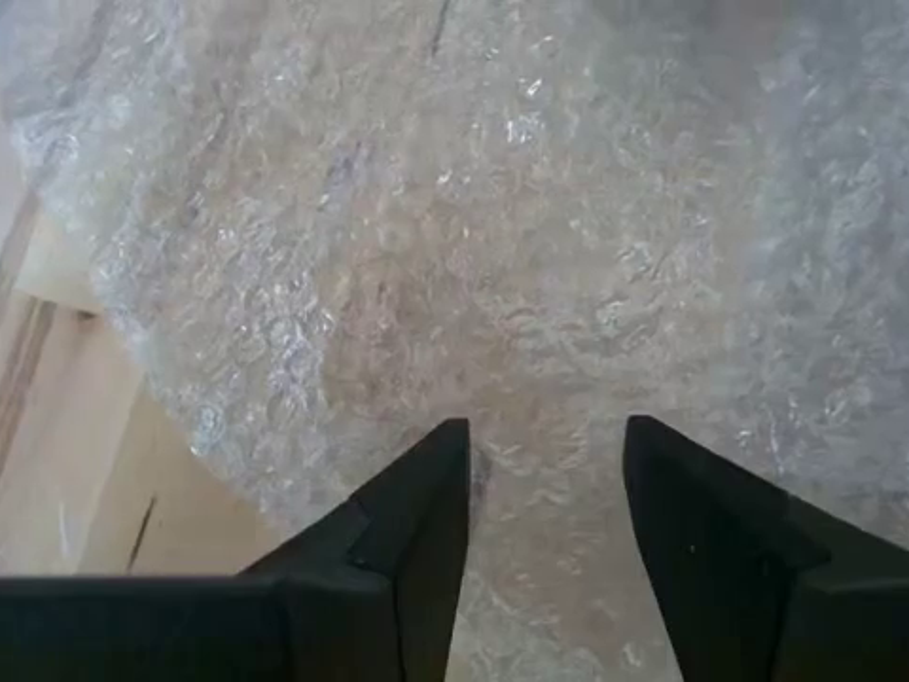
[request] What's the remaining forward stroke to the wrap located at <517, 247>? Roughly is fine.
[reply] The wrap located at <517, 247> is 4 centimetres ahead.
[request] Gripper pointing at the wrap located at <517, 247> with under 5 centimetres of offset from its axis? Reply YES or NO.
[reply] YES
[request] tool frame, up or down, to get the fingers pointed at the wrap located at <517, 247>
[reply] Shift up.
